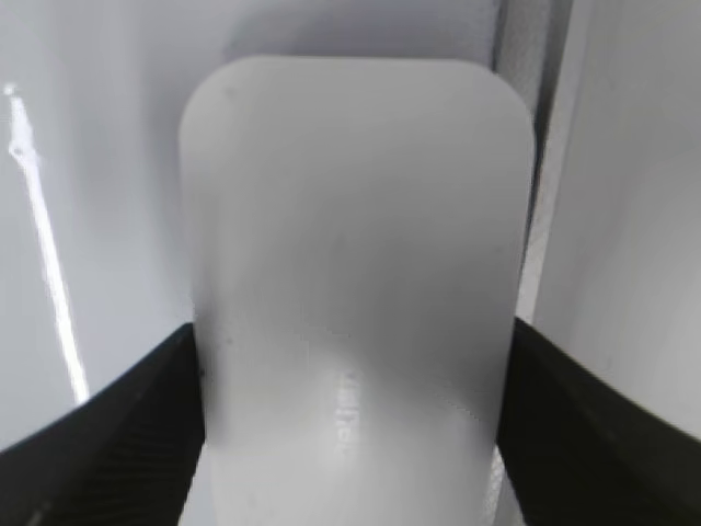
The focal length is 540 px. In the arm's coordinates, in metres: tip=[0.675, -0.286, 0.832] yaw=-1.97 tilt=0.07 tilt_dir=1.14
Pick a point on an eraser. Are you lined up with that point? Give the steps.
Eraser: at (351, 219)
Spot straight below the gripper: (347, 355)
Offset right in the image ≈ 0.001 m
Offset up in the image ≈ 0.038 m
Image right, in the arm's axes = (cos(yaw), sin(yaw)) = (cos(-1.97), sin(-1.97)) = (-0.389, -0.921)
Image up, in the arm's axes = (-sin(yaw), cos(yaw)) = (0.921, -0.389)
Move = offset right * image right + offset up * image up = 0.001 * (-0.389, -0.921) + 0.038 * (0.921, -0.389) = (0.035, -0.016) m
Goal = tip + move = (0.675, -0.286) + (0.035, -0.016) = (0.710, -0.302) m
Length of the move = sqrt(0.035^2 + (-0.016)^2) = 0.038 m
Lined up (within 0.02 m)? 0.038 >= 0.02, so no
